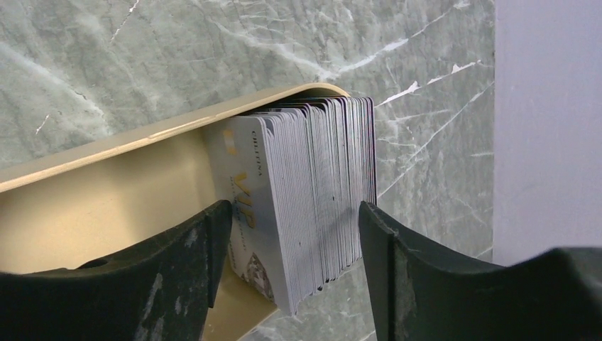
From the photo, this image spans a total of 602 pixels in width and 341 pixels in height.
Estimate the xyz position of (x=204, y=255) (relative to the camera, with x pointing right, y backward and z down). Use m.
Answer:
(-0.037, -0.111, 0.031)

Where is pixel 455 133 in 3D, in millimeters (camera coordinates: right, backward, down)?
(159, -328, -38)

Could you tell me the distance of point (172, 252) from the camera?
0.283ft

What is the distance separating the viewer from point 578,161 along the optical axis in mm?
339

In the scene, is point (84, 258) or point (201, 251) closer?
point (201, 251)

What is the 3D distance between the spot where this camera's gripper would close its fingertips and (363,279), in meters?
0.152

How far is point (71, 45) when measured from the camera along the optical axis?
12.1cm

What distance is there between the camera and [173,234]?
0.325ft

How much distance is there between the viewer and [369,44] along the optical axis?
8.88 inches

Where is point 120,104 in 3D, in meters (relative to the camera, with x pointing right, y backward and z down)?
(-0.082, -0.135, -0.028)

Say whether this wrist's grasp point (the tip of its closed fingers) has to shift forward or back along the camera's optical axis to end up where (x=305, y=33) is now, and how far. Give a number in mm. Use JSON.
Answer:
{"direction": "forward", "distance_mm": 40}

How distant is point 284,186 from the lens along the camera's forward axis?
12.3 cm

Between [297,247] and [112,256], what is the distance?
71 mm

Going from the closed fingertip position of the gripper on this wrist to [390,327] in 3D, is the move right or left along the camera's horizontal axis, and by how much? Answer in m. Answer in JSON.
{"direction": "right", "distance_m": 0.032}

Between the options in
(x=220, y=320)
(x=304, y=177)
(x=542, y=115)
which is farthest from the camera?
(x=542, y=115)

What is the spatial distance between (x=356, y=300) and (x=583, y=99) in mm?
311

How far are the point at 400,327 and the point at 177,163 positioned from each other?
123 millimetres

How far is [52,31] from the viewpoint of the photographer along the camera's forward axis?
117 millimetres

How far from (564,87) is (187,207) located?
1.273 feet

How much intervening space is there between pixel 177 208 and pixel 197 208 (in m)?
0.010

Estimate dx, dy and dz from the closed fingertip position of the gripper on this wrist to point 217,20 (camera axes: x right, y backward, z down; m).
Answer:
(-0.039, -0.006, -0.094)

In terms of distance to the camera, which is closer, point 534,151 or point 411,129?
point 411,129

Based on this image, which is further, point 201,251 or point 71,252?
point 71,252

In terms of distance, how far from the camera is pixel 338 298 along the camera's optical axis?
25.1 cm

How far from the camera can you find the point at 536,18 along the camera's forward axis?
0.320m

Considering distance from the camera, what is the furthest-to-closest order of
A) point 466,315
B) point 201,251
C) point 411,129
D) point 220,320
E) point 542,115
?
point 542,115
point 411,129
point 220,320
point 201,251
point 466,315

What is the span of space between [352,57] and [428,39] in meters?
0.098
